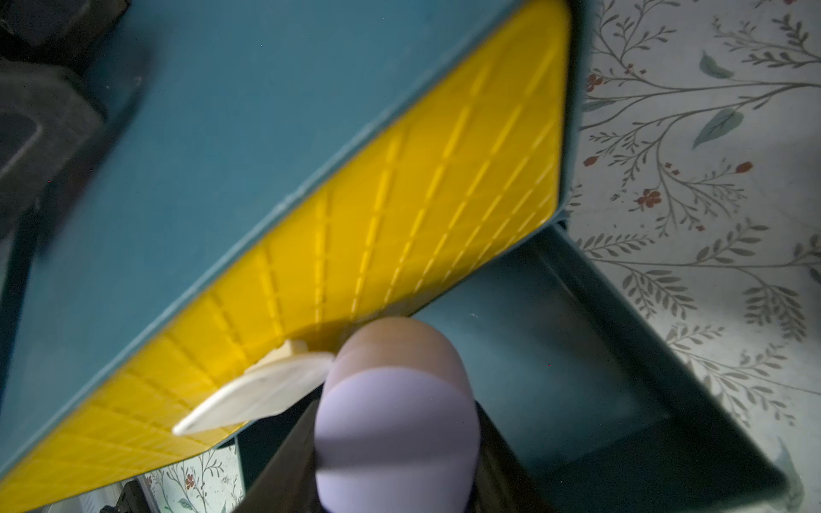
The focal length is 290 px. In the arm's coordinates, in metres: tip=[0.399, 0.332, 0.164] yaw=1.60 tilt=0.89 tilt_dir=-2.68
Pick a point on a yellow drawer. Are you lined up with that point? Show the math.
Yellow drawer: pixel (399, 222)
Spot straight below the gripper: (400, 415)
Offset right in the image ≈ 0.024 m
Offset up in the image ≈ 0.040 m
Image right, in the arm's axes = (cos(yaw), sin(yaw)) = (cos(1.60), sin(1.60)) = (-0.029, 1.000)
Image up, in the arm's axes = (-sin(yaw), cos(yaw)) = (-1.000, -0.029)
Move = offset right × image right + offset up × image up = 0.024 × (-0.029, 1.000) + 0.040 × (-1.000, -0.029) = (-0.041, 0.023) m
Target = tip + move = (0.399, 0.332) + (-0.041, 0.023) = (0.358, 0.355) m
Length of the move = √((-0.041)² + 0.023²) = 0.047 m
Lined up (within 0.02 m)? 0.047 ≥ 0.02, so no
